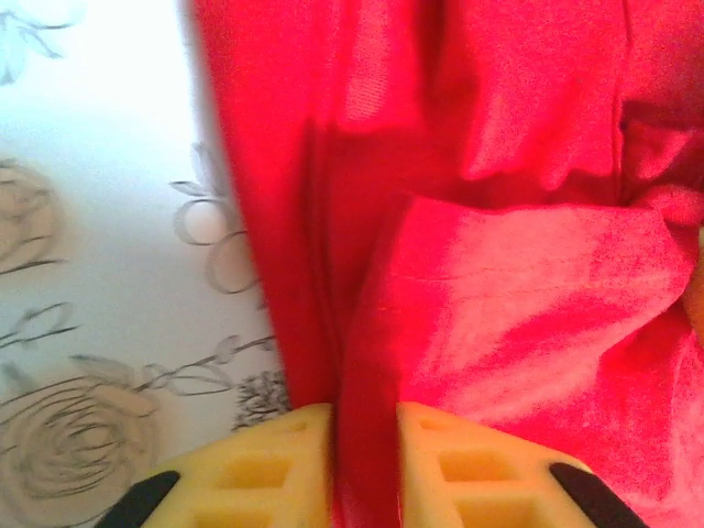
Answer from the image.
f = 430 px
horizontal and vertical TCP correction for the red cloth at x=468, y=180 (m; use signs: + is left and up) ... (-0.025, 0.045)
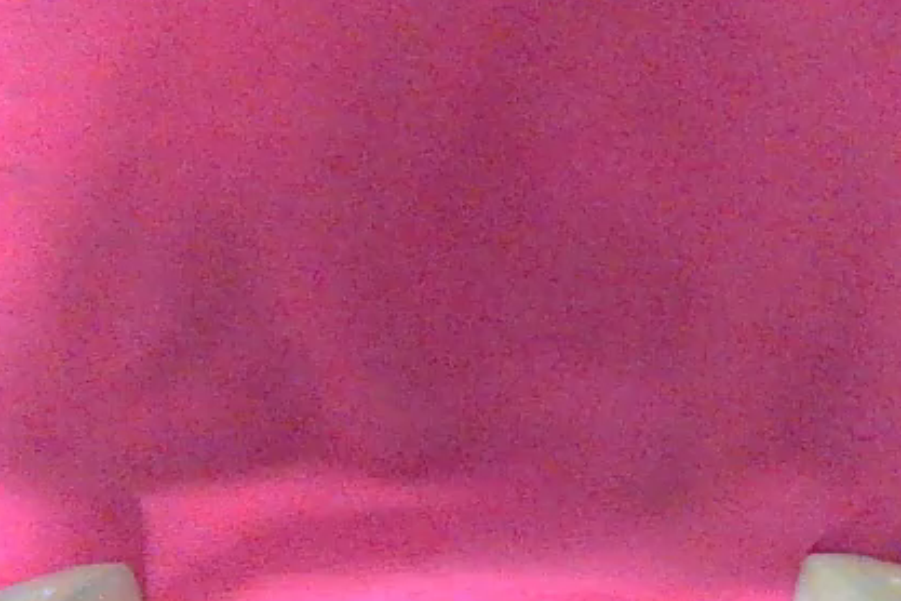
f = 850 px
horizontal and vertical TCP correction for the red cloth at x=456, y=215 (m; use signs: + is left and up) ... (0.001, 0.042)
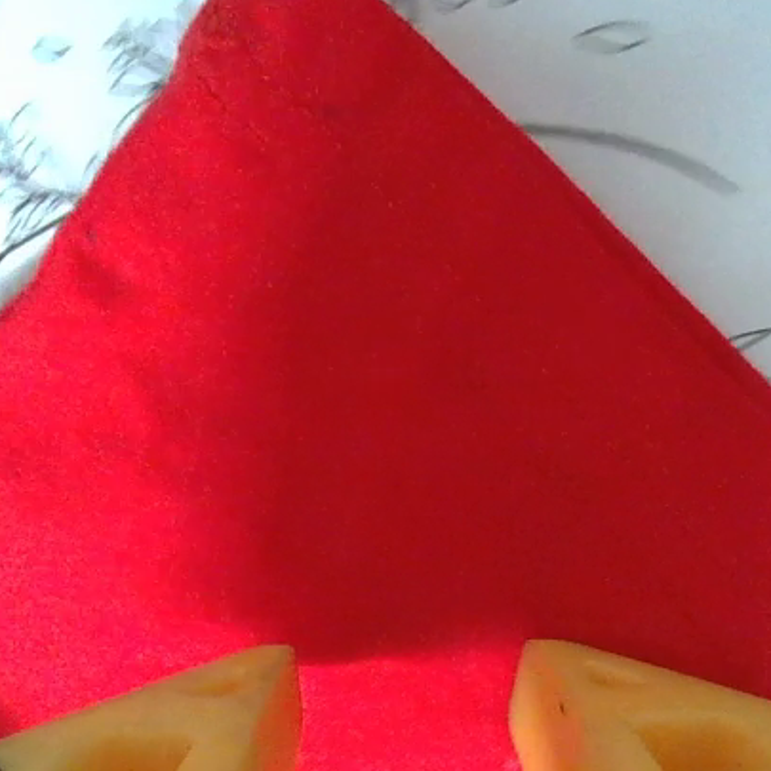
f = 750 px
horizontal and vertical TCP correction for the red cloth at x=336, y=385 (m; count left and up as positive) ... (0.010, 0.033)
